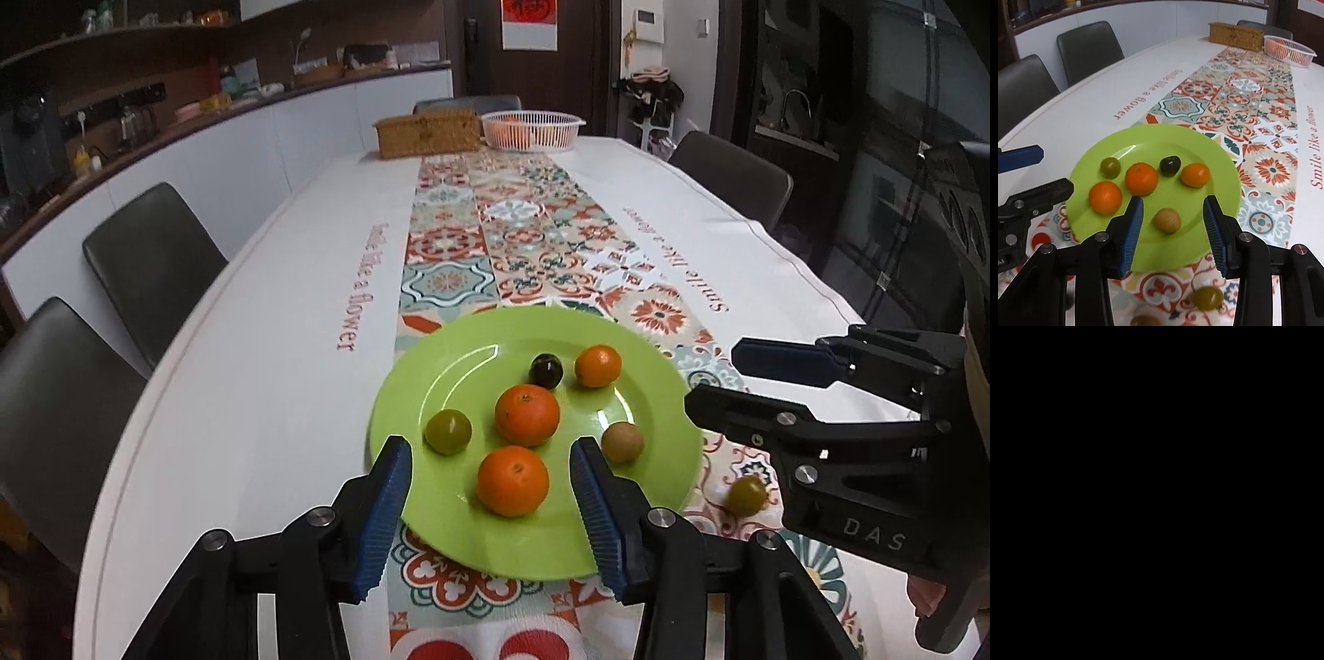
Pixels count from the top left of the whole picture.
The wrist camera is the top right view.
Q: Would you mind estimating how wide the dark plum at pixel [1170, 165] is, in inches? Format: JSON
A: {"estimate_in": 1.1}
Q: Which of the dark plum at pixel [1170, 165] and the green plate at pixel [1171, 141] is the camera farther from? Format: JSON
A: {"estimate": "green plate"}
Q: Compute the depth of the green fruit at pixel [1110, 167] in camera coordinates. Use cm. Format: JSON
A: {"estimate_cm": 24.1}
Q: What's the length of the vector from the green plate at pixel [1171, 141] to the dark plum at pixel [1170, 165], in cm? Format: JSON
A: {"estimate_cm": 5.8}
